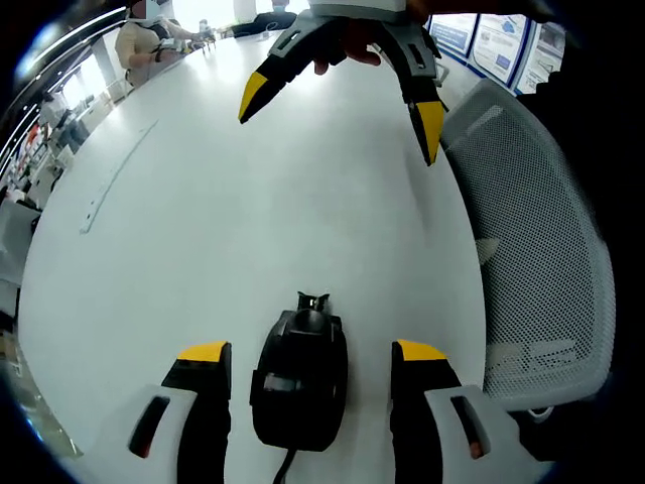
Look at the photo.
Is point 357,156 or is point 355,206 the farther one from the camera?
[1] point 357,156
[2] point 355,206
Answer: 1
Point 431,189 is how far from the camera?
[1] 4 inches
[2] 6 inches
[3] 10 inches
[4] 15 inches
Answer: 3
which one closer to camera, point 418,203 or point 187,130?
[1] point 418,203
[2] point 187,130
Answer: 1
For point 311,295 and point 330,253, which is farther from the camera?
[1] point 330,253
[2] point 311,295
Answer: 1
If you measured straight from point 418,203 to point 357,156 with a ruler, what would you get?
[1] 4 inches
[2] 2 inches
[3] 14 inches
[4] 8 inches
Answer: 1
